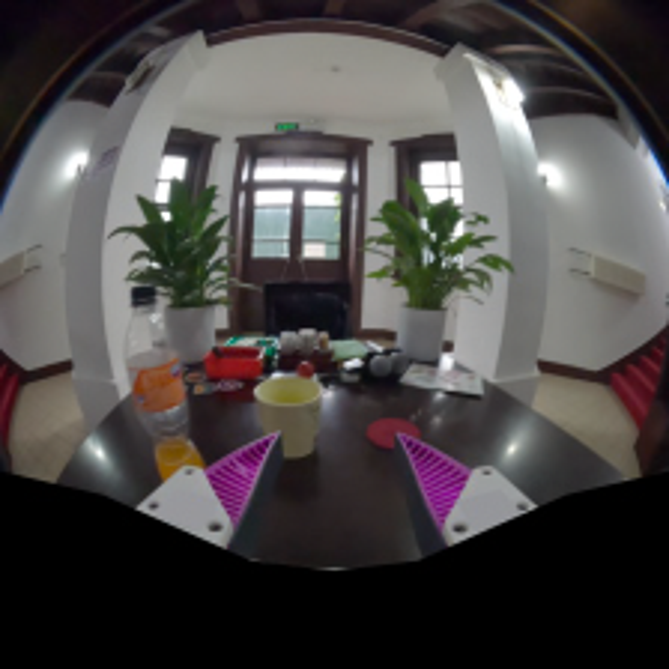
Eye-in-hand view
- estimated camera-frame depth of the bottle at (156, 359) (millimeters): 196
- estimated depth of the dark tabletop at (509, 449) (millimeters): 324
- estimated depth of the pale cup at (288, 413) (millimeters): 305
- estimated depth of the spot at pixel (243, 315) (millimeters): 3797
